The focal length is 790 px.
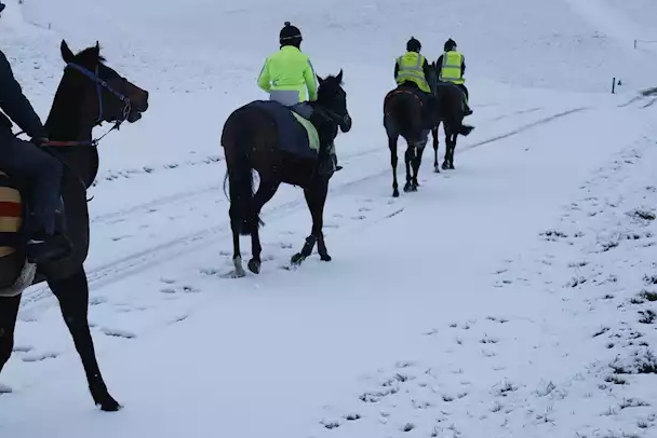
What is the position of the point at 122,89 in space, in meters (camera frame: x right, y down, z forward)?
(-1.75, -1.10, 6.48)

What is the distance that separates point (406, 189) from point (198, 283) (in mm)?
6914

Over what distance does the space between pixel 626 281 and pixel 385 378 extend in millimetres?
3595

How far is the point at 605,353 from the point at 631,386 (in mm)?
869

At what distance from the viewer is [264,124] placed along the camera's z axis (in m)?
9.67

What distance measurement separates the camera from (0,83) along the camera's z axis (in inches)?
200

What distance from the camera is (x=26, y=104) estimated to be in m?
5.21

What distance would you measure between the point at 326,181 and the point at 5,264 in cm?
574

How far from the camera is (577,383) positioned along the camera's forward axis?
6465 millimetres

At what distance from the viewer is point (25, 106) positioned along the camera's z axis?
5273 millimetres

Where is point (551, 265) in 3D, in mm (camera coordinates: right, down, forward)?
(2736, 578, 10246)

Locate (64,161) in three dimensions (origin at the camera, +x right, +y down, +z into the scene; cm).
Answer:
(-203, -44, 582)

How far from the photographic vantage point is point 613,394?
6.09 m

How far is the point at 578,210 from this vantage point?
13356 millimetres

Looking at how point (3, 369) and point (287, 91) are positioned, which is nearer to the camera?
point (3, 369)

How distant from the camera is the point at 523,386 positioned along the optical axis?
6.63 metres

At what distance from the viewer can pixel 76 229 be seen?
5.66 m

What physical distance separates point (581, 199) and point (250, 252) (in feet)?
21.7

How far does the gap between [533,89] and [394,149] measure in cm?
2513
